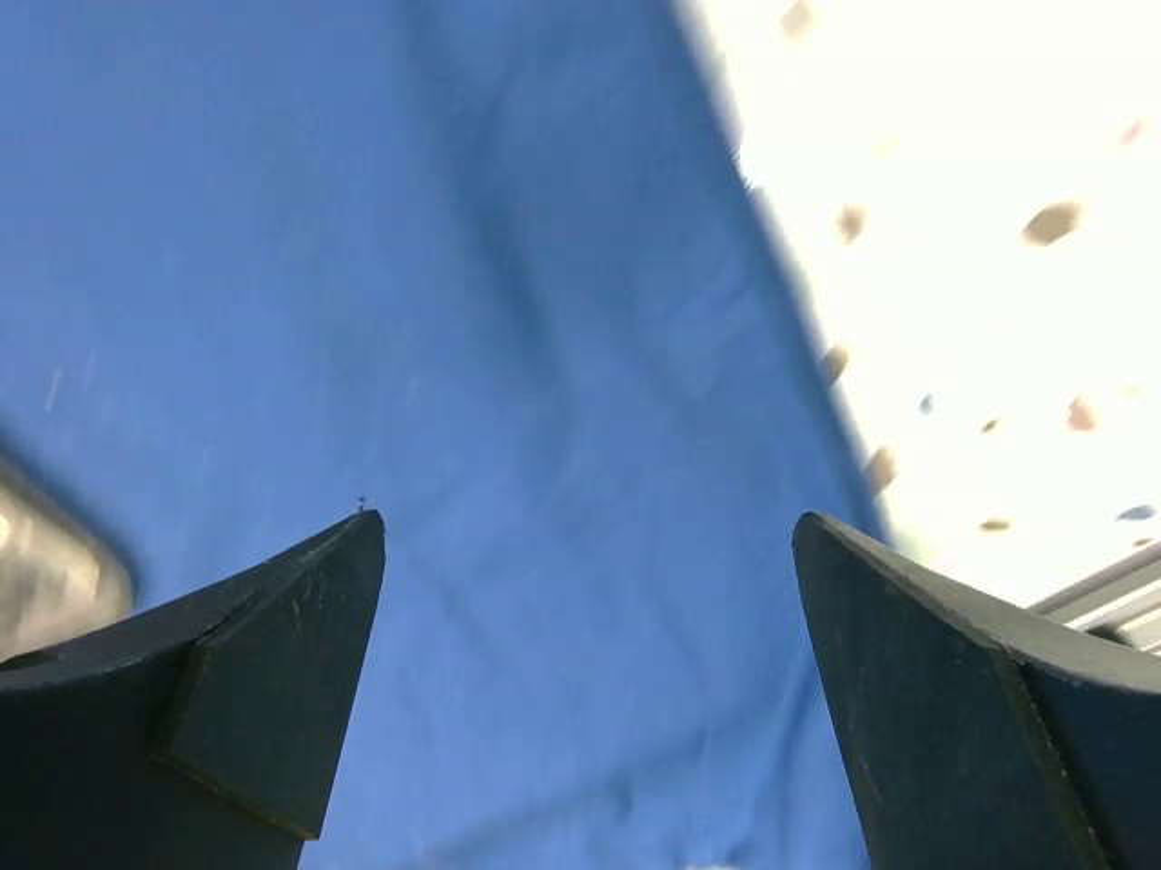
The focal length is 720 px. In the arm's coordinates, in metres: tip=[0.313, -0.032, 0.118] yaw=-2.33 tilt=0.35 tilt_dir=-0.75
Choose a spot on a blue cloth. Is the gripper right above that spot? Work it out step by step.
Blue cloth: at (425, 261)
Spot straight below the gripper: (592, 340)
Error right in the picture ≈ -0.052 m
Error up in the picture ≈ 0.028 m
Picture right, in the arm's axes = (cos(yaw), sin(yaw)) = (cos(-2.33), sin(-2.33)) = (-0.688, -0.725)
Picture up, in the arm's axes = (-sin(yaw), cos(yaw)) = (0.725, -0.688)
Move = error right × picture right + error up × picture up = -0.052 × (-0.688, -0.725) + 0.028 × (0.725, -0.688) = (0.056, 0.018) m
Goal = tip + move = (0.313, -0.032) + (0.056, 0.018) = (0.369, -0.014) m
Length of the move = √(0.056² + 0.018²) = 0.059 m
Lined up (within 0.02 m)? 0.059 ≥ 0.02, so no
